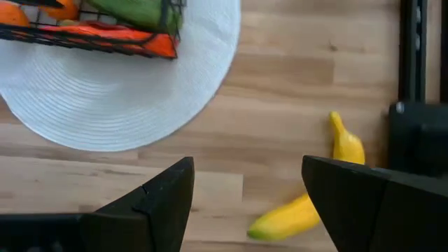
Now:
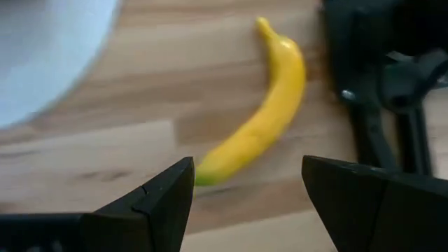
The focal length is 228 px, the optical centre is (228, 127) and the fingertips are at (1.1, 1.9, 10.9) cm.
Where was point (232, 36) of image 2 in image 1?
[307, 121]
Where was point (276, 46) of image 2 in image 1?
[343, 137]
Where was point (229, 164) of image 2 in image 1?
[284, 229]
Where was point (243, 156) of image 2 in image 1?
[298, 225]
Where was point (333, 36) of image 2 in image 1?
[393, 140]
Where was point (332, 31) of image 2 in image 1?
[393, 136]
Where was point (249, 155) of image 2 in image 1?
[302, 225]
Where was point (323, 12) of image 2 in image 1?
[388, 119]
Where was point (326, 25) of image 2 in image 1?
[390, 130]
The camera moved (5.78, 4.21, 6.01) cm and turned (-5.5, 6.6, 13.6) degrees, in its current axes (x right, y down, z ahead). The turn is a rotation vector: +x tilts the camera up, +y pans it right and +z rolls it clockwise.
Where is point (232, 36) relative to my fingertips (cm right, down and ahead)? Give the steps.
Match in image 1: (307, 121)
Lens distortion: small
With the camera's turn undone = (307, 121) rotated by (5.5, -6.6, -13.6) degrees = (273, 85)
Parallax in y = 85 - 36 = 49 px
Pixels from centre = 85 - 127 = -42 px
Depth = (focal length × move down - pixels from centre × move ahead) / parallax = (228 × 4.21 - (-42) × 6.01) / 49 = (959.88 - (-252.42)) / 49 = 1212.3 / 49 = 24.7 cm
Right of the camera = (x - centre x) × depth / focal length = (232 - 228) × 24.7 / 228 = 0.4 cm
Down from the camera = (y - centre y) × depth / focal length = (36 - 127) × 24.7 / 228 = -9.9 cm
Offset = (right, down, depth) - fingertips = (0.4, -9.9, 24.7) - (1.1, 1.9, 10.9) = (-0.7, -11.8, 13.8) cm
Between the fingers? no
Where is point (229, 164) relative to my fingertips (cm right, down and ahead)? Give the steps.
Match in image 1: (284, 229)
Lens distortion: small
With the camera's turn undone = (284, 229) rotated by (5.5, -6.6, -13.6) degrees = (274, 190)
Parallax in x = 274 - 229 = 45 px
Pixels from centre = 274 - 228 = 46 px
Depth = (focal length × move right - pixels from centre × move ahead) / parallax = (228 × 5.78 - 46 × 6.01) / 45 = (1317.84 - 276.46) / 45 = 1041.38 / 45 = 23.1 cm
Right of the camera = (x - centre x) × depth / focal length = (229 - 228) × 23.1 / 228 = 0.1 cm
Down from the camera = (y - centre y) × depth / focal length = (164 - 127) × 23.1 / 228 = 3.7 cm
Offset = (right, down, depth) - fingertips = (0.1, 3.7, 23.1) - (1.1, 1.9, 10.9) = (-1.0, 1.8, 12.2) cm
Between the fingers? no
